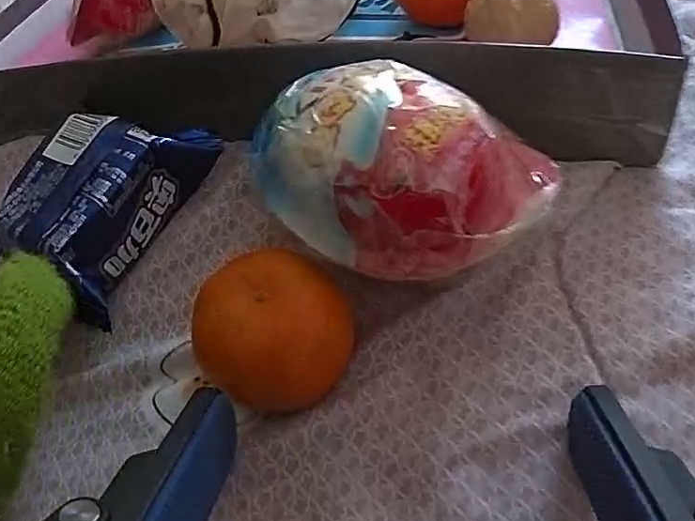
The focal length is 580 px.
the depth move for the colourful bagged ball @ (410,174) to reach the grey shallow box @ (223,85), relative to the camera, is farther
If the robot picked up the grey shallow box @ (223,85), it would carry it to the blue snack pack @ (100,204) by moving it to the left in the frame.
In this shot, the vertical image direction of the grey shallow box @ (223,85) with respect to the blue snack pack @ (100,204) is up.
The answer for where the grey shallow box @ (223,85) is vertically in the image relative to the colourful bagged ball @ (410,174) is up.
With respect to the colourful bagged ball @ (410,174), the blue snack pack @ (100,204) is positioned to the left in the frame.
